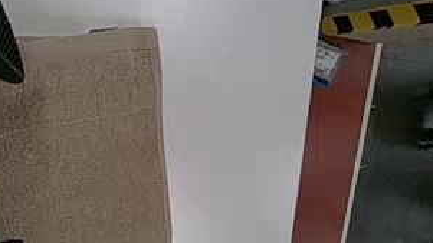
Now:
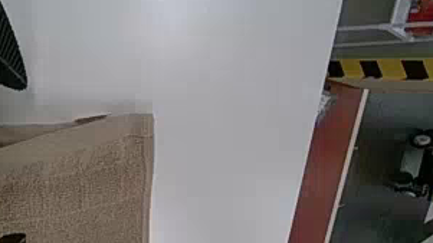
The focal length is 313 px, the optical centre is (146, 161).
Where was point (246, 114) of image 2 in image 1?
[245, 34]
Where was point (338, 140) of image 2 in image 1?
[353, 99]
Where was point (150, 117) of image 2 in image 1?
[153, 30]
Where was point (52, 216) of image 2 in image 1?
[76, 121]
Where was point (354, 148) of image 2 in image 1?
[371, 107]
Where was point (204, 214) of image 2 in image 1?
[215, 133]
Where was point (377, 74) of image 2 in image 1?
[389, 23]
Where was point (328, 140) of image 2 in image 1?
[343, 100]
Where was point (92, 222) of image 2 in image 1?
[112, 129]
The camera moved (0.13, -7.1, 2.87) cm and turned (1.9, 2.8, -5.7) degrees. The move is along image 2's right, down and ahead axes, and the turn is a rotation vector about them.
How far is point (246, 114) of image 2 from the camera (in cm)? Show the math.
In image 1: (245, 34)
Lens distortion: small
With the camera's turn undone = (245, 34) rotated by (-1.9, -2.8, 5.7) degrees = (239, 57)
Disparity in y = 57 - 114 = -57 px
Pixels from centre = 57 - 161 = -104 px
Depth = (focal length * move down - pixels from centre * move ahead) / disparity = (313 * (-7.1) - (-104) * 2.87) / (-57) = (-2222.3 - (-298.48)) / (-57) = -1923.82 / (-57) = 33.8 cm
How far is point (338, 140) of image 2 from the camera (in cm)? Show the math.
In image 1: (353, 99)
Lens distortion: small
With the camera's turn undone = (353, 99) rotated by (-1.9, -2.8, 5.7) degrees = (335, 131)
Disparity in y = 131 - 140 = -9 px, too small to triangulate
Depth ~ 237.3 cm
